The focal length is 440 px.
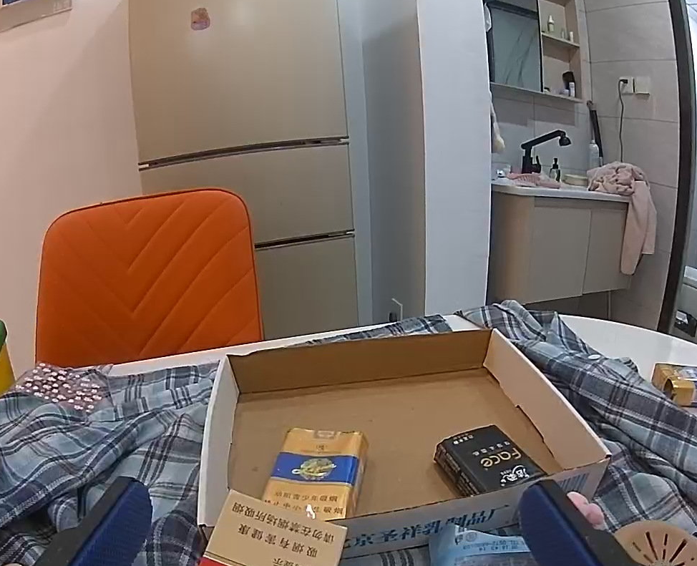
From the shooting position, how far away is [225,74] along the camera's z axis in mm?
945

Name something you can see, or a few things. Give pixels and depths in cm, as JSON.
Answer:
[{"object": "chair", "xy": [149, 277], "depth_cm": 52.8}]

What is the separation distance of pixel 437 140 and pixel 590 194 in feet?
2.20

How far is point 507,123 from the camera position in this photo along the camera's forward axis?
69.56 inches

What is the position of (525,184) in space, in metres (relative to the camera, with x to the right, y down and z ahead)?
(0.598, -0.349, 1.392)

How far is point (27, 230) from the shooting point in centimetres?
127.8

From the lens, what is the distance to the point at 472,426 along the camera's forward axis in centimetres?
31.4

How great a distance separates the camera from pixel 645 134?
1.60 meters

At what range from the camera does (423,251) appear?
134.2cm

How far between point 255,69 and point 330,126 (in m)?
0.23

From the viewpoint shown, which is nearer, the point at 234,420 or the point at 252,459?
the point at 252,459

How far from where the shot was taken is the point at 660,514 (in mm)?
206

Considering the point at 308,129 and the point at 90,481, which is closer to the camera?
the point at 90,481

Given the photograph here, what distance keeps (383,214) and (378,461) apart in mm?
1356

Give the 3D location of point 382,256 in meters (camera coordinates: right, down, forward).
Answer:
(0.126, -0.100, 1.642)

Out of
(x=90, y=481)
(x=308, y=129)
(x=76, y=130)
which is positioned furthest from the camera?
(x=76, y=130)

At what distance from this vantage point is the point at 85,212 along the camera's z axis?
0.54 m

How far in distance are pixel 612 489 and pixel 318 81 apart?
1043 millimetres
